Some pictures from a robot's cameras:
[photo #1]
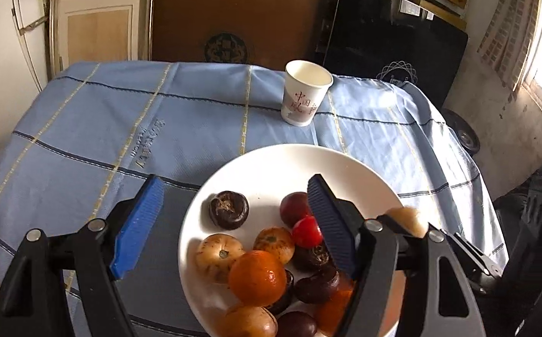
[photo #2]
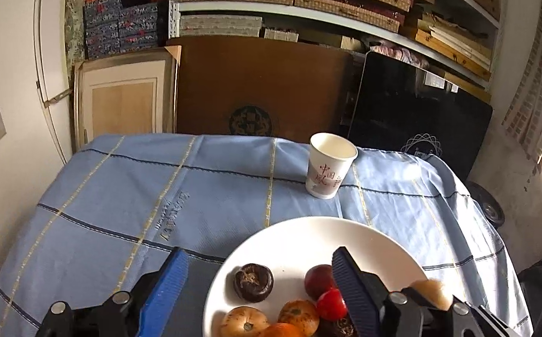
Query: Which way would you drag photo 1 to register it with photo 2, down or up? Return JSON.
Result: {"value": "down"}
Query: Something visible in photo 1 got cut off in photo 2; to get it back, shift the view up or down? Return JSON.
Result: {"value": "down"}
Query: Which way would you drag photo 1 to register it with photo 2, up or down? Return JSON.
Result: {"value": "down"}
